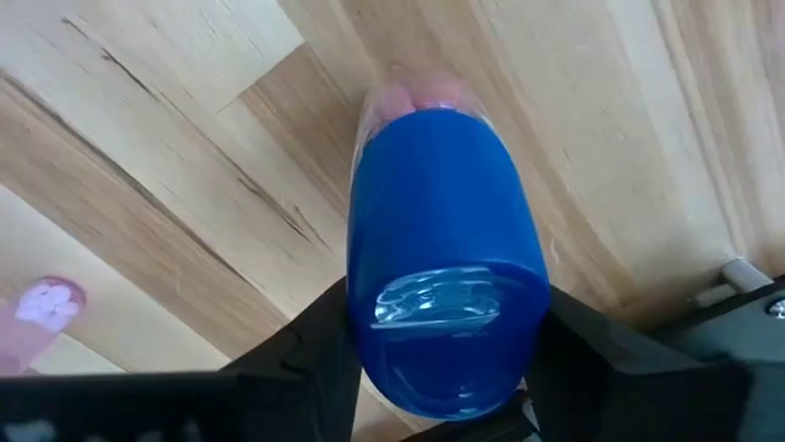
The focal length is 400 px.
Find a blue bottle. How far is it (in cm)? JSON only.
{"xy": [448, 280], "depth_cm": 7.0}
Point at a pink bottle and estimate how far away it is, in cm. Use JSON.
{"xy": [37, 317], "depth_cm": 19.5}
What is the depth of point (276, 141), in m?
0.156
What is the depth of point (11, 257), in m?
0.177
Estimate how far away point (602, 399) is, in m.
0.061
